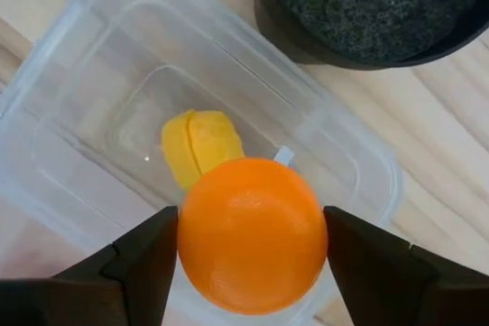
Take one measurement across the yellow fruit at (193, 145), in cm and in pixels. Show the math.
Real size ≈ 4.7 cm
Edge pixels: (166, 162), (231, 123)
Apparent size = √((231 - 166)² + (162 - 123)²) = 76 px
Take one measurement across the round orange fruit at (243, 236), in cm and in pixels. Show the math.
Real size ≈ 4.7 cm
Edge pixels: (178, 236), (327, 236)
Apparent size = 327 - 178 = 149 px
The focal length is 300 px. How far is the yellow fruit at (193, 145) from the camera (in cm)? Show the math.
Depth = focal length · real size / apparent size = 300 · 4.7 / 76 = 18.6 cm
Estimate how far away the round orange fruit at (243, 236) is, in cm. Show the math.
Depth = focal length · real size / apparent size = 300 · 4.7 / 149 = 9.5 cm
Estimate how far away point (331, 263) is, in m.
0.099
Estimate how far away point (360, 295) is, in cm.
8.3
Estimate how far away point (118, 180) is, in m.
0.214
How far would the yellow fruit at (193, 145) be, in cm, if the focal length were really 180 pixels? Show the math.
Depth = focal length · real size / apparent size = 180 · 4.7 / 76 = 11.1 cm
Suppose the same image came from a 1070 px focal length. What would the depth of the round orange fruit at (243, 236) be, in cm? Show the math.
Depth = focal length · real size / apparent size = 1070 · 4.7 / 149 = 33.8 cm
